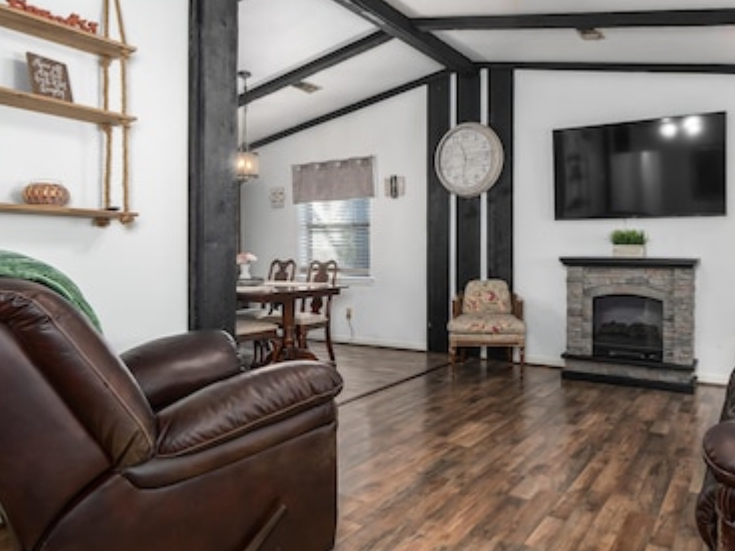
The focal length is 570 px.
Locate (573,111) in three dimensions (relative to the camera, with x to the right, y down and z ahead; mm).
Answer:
(1842, -1467, 4792)

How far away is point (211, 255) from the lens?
9.83 feet

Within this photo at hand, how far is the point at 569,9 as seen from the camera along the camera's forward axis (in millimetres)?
3521

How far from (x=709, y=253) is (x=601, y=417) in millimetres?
1771

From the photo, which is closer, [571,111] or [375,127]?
[571,111]

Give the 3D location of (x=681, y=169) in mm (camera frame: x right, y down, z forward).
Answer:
(2491, -841, 4128)

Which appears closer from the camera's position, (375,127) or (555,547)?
(555,547)

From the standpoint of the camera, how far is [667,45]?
12.5ft

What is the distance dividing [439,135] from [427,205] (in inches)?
28.0

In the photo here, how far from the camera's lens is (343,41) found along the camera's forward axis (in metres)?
4.80

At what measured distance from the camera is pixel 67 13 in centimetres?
254

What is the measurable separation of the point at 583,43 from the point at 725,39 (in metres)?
1.05

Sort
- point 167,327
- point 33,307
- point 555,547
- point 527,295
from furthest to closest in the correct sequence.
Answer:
point 527,295 > point 167,327 > point 555,547 > point 33,307

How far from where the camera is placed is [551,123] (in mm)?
4935

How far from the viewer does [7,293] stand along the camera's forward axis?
144cm

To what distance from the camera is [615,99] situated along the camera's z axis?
455 centimetres

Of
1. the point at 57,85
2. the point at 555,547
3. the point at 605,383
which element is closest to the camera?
the point at 555,547

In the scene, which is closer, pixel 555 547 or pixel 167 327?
pixel 555 547

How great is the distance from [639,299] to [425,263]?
2212mm

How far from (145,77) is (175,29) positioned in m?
0.30

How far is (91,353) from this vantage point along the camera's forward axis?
1.50 m

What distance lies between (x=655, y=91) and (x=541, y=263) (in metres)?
1.78

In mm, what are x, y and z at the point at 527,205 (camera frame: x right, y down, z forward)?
(1500, -653, 5112)
